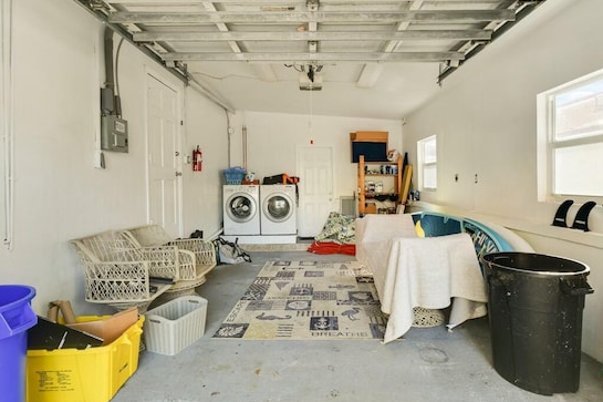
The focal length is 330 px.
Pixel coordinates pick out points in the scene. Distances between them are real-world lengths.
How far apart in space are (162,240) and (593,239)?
333 cm

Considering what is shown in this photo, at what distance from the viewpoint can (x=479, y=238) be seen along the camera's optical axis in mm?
2652

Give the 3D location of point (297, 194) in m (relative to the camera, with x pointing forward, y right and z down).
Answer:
(6.22, -0.08, -0.13)

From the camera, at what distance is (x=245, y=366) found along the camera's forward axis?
2032mm

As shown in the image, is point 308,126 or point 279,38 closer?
point 279,38

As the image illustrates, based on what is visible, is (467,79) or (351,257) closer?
(467,79)

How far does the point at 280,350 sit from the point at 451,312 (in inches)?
50.4

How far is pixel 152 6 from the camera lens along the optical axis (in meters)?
2.35

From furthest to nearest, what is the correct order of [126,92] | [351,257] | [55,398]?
[351,257]
[126,92]
[55,398]

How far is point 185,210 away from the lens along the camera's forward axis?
4219 millimetres

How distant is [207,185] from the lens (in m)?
5.09

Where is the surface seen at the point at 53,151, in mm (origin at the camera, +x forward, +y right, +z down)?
(2135, -1591, -321)

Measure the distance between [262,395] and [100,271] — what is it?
130 centimetres

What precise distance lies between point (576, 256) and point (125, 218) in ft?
11.2

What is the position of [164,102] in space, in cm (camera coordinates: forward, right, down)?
(365, -152, -109)

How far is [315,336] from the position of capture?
2400 mm

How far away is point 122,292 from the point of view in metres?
2.17

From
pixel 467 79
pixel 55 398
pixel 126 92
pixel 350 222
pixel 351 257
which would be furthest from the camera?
pixel 350 222

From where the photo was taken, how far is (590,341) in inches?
81.8

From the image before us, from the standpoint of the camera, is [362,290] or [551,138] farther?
[362,290]

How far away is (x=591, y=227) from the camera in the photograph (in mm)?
2064

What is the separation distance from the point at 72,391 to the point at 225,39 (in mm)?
2525

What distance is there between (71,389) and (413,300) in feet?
6.42
